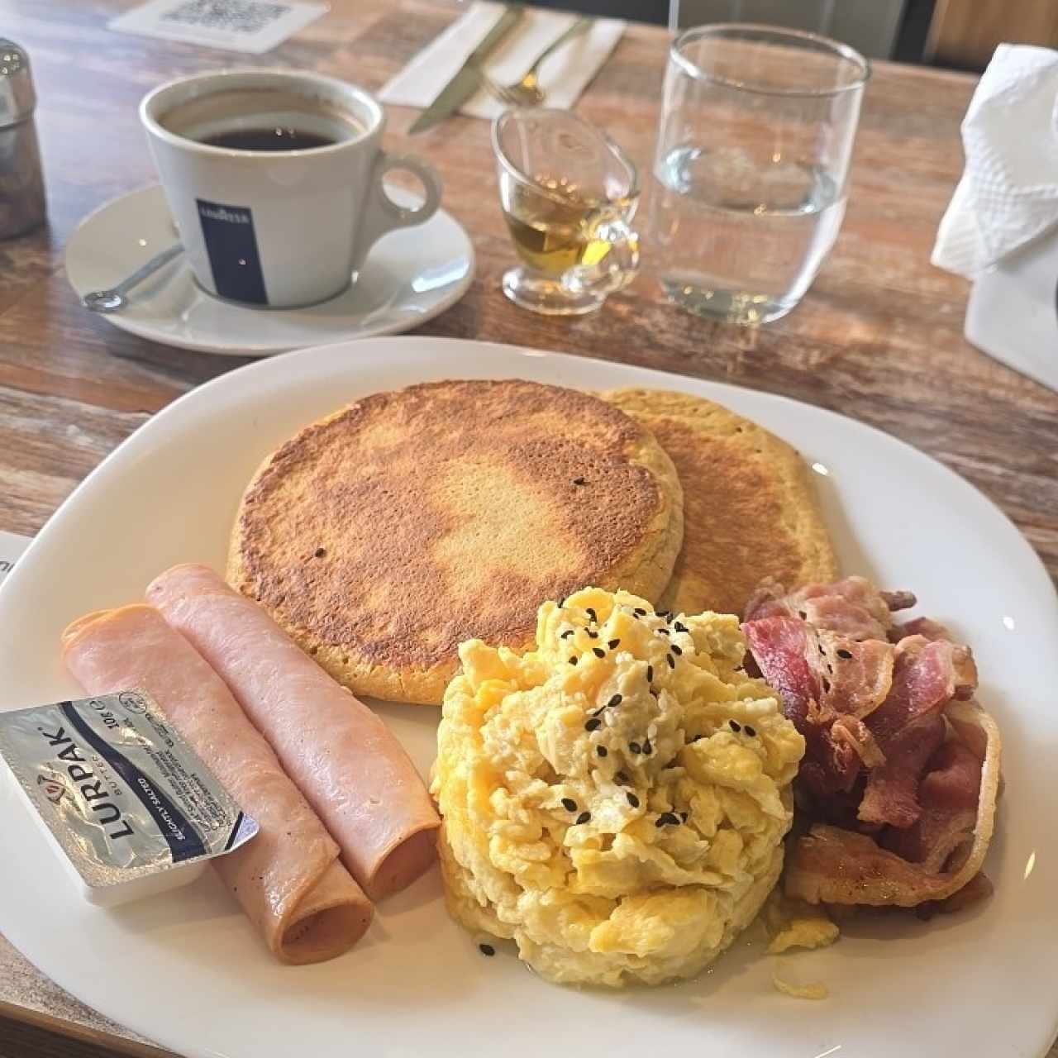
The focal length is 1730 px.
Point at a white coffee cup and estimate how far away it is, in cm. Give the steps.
Pixel: (273, 188)
Endpoints: (140, 116), (421, 222)
Span in the image = sqrt((421 - 140)^2 + (222 - 116)^2) = 300 px
Actual span: about 10.4 cm
Distance from the camera = focal length * actual span / span in the image = 1730 * 10.4 / 300 = 60.0 cm
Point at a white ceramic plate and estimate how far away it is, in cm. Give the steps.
Pixel: (240, 331)
Endpoints: (69, 276), (465, 289)
Span in the image = sqrt((465 - 69)^2 + (289 - 276)^2) = 396 px
Actual span: about 14.2 cm
Distance from the camera = focal length * actual span / span in the image = 1730 * 14.2 / 396 = 62.0 cm
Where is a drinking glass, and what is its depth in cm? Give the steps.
Pixel: (752, 166)
Endpoints: (722, 316), (778, 29)
Span in the image = sqrt((778 - 722)^2 + (316 - 29)^2) = 292 px
Actual span: about 10.9 cm
Distance from the camera = focal length * actual span / span in the image = 1730 * 10.9 / 292 = 64.6 cm
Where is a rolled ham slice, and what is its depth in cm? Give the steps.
Pixel: (250, 774)
Endpoints: (110, 612), (348, 948)
Span in the image = sqrt((348 - 110)^2 + (948 - 612)^2) = 412 px
Actual span: about 10.4 cm
Distance from the camera = focal length * actual span / span in the image = 1730 * 10.4 / 412 = 43.7 cm
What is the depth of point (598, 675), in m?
0.422
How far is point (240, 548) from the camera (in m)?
0.506
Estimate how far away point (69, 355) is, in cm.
59.9
